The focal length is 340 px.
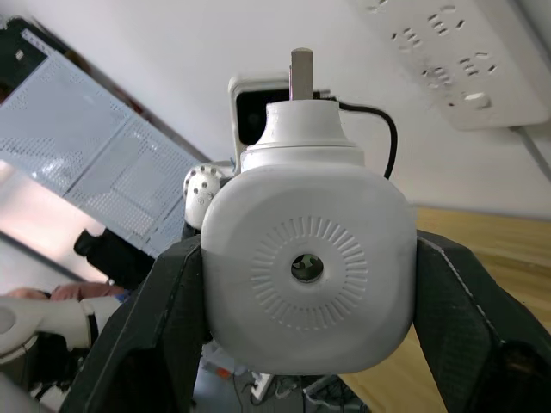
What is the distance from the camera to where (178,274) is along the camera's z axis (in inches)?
2.97

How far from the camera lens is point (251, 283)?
8.6cm

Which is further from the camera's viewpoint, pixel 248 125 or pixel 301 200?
pixel 248 125

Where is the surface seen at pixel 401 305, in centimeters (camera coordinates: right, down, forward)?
(3.2, 2.5, 8.6)

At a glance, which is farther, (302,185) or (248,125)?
(248,125)

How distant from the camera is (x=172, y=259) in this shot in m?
0.08

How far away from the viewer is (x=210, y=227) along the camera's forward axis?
0.283ft

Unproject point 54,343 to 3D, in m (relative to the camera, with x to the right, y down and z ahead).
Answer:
(-0.204, 0.128, 0.307)

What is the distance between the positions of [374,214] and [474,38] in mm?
208

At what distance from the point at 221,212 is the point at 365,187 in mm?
37

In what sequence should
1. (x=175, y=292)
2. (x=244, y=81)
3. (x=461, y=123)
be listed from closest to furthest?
(x=175, y=292) → (x=244, y=81) → (x=461, y=123)

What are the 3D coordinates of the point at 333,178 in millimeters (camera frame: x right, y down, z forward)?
(15, -7, 84)

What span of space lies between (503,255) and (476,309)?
39.9cm

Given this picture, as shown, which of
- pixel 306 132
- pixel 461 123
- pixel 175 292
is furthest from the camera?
pixel 461 123

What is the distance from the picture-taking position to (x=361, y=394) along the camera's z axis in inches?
16.16

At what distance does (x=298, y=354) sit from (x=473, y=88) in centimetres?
25.6

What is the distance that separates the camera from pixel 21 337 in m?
0.29

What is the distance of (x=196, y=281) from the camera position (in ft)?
0.28

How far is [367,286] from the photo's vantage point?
0.09m

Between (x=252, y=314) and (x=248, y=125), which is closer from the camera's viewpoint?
(x=252, y=314)

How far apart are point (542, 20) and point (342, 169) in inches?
8.15

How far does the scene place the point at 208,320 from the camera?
0.09 m
